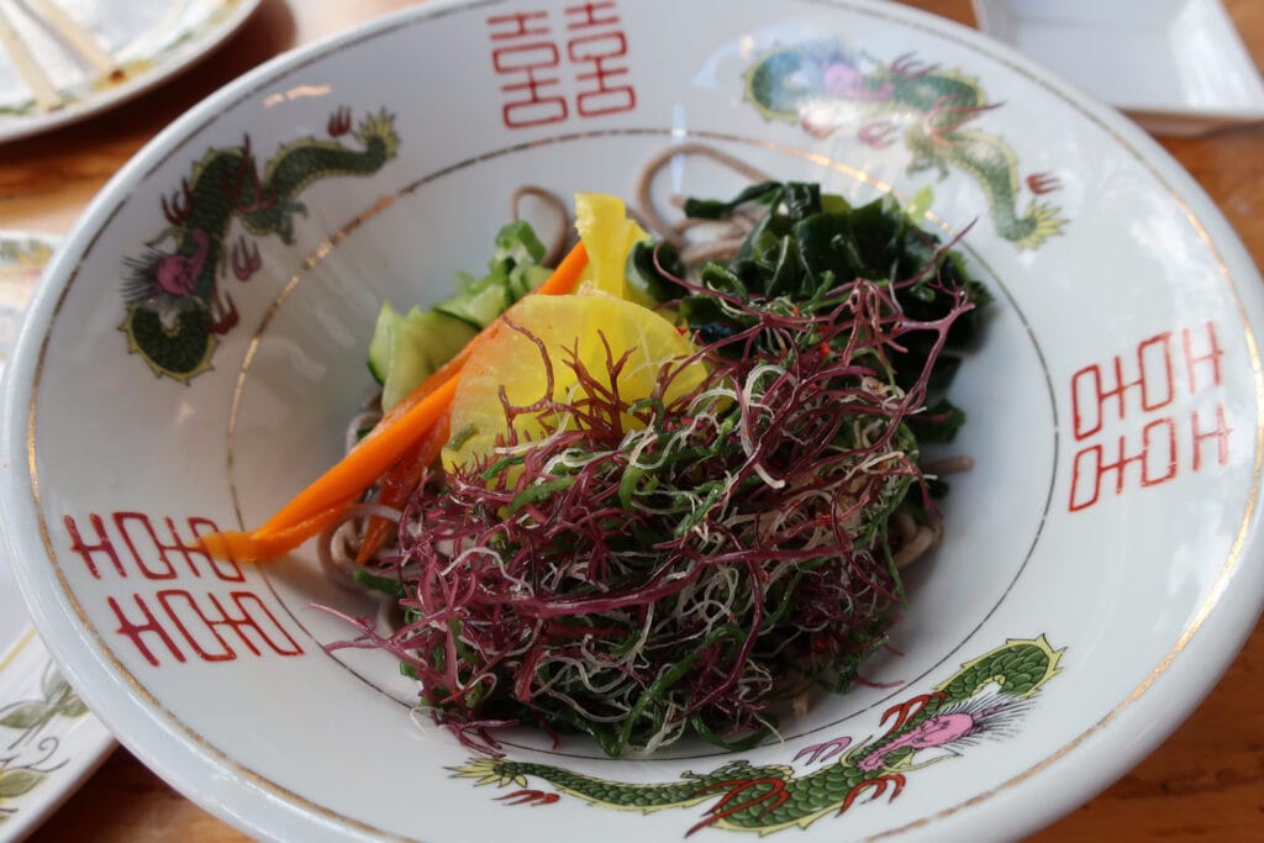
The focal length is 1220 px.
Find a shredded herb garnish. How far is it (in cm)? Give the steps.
Position in the image: (695, 498)
Edge pixels: (453, 726), (958, 261)
Size in the image = sqrt((958 - 453)**2 + (726 - 261)**2) = 686 px
True size ~ 9.6 cm
Depth = focal length * true size / size in the image = 1220 * 9.6 / 686 = 17.1 cm
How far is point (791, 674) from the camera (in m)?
0.18
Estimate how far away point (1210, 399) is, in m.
0.17
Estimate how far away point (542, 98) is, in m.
0.22
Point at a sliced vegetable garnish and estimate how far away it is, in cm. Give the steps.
Position in the image: (373, 448)
Edge pixels: (237, 558), (585, 262)
Size in the image = sqrt((585 - 237)**2 + (558 - 262)**2) = 457 px
True size ~ 7.2 cm
Depth = focal length * true size / size in the image = 1220 * 7.2 / 457 = 19.2 cm
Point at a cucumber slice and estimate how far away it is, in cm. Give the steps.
Position in the image: (412, 349)
Edge pixels: (374, 377), (458, 319)
Size in the image = sqrt((458 - 374)**2 + (377 - 319)**2) = 102 px
True size ~ 1.7 cm
Depth = focal length * true size / size in the image = 1220 * 1.7 / 102 = 20.3 cm
